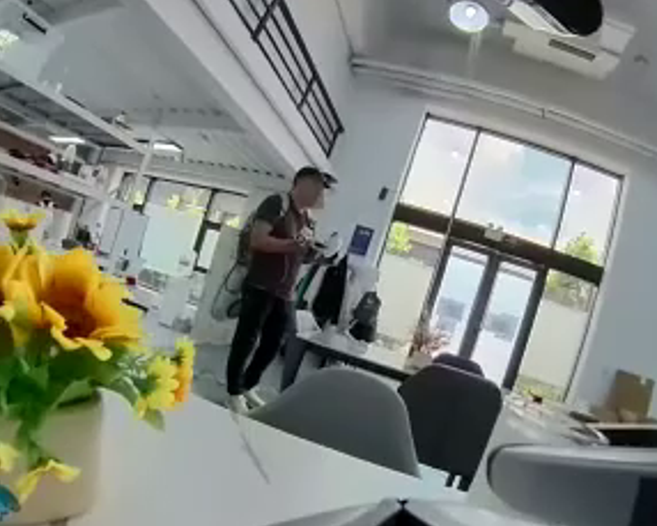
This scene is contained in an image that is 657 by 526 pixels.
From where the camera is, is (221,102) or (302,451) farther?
(221,102)

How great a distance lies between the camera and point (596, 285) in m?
4.438

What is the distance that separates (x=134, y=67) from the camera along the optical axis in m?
3.539

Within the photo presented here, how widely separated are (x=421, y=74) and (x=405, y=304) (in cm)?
373.7

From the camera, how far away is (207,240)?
6.644m

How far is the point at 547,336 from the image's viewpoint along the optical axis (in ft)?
14.966

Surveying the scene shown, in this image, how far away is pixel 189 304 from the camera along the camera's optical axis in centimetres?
612.0

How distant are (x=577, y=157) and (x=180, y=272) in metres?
6.918

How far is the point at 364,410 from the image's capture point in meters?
0.740

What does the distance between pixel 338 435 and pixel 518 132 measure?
5.927 metres

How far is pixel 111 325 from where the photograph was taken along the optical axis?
0.649 ft

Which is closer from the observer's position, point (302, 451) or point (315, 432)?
point (302, 451)

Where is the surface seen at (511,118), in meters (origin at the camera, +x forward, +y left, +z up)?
(5.168, -2.888, 2.513)

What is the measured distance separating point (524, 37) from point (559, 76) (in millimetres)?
1179

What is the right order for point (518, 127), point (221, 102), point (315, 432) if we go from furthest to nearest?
point (518, 127), point (221, 102), point (315, 432)

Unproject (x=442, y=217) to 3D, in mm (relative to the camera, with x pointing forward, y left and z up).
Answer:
(5406, -1792, 777)

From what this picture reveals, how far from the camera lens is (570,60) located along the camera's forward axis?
12.999 ft

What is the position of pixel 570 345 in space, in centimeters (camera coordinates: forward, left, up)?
(441.2, -371.5, -118.0)

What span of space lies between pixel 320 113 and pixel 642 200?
524.8 cm

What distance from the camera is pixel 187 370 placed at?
25.3cm

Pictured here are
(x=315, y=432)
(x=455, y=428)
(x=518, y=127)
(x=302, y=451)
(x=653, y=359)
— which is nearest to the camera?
(x=302, y=451)

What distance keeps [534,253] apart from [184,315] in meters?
5.844

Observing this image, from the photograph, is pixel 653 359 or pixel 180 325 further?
pixel 180 325
